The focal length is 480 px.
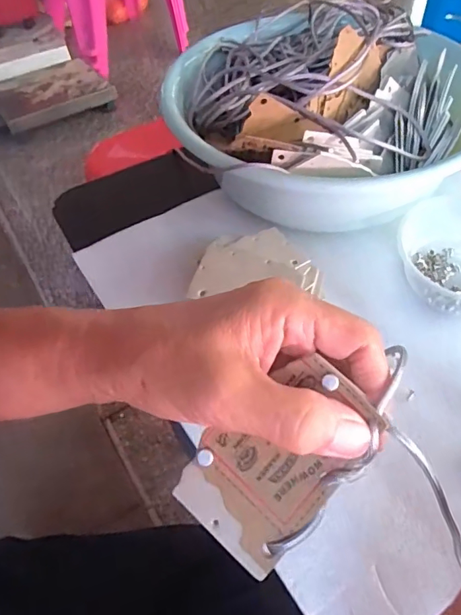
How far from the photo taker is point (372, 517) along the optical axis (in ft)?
0.96

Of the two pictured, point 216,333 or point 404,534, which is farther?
point 404,534

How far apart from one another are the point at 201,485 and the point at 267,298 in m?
0.09

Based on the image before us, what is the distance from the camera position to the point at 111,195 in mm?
514

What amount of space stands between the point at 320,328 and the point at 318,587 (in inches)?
6.60

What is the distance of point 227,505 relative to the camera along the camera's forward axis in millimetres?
208

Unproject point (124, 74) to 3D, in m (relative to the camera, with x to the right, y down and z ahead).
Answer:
(-0.449, -1.020, 2.095)

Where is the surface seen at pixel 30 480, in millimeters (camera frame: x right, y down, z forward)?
(-438, 383, 1184)

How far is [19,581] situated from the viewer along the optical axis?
428 millimetres

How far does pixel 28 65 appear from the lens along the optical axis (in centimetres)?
199.1

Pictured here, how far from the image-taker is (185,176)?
0.52 m

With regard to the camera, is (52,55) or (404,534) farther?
(52,55)

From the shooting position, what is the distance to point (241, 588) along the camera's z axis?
0.43m

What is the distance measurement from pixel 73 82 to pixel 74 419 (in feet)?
4.66

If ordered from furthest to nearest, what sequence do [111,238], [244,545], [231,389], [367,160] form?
[111,238], [367,160], [244,545], [231,389]

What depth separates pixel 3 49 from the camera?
6.527 ft

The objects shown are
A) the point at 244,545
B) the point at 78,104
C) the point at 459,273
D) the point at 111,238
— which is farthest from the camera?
the point at 78,104

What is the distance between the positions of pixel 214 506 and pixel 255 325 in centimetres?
7.9

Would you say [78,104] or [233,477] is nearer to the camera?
[233,477]

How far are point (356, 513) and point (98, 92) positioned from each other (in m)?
1.95

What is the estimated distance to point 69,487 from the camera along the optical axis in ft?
3.86

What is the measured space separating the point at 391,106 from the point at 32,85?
1.96 metres

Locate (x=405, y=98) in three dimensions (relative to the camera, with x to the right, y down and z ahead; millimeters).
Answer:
(162, -194, 413)
